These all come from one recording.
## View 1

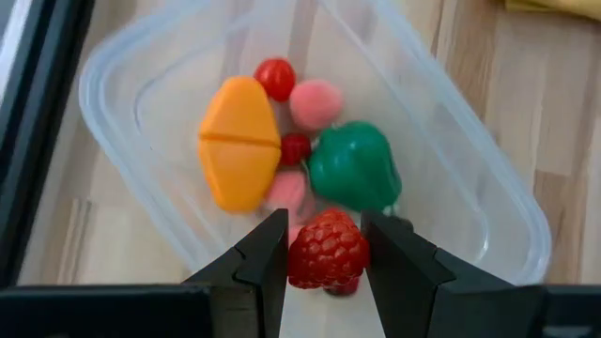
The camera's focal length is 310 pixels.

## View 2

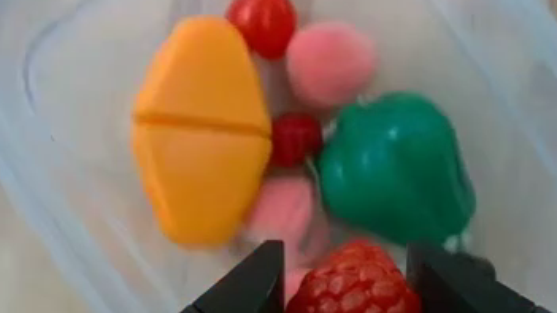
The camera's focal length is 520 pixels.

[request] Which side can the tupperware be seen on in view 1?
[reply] left
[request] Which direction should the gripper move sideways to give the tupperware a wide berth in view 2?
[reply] right
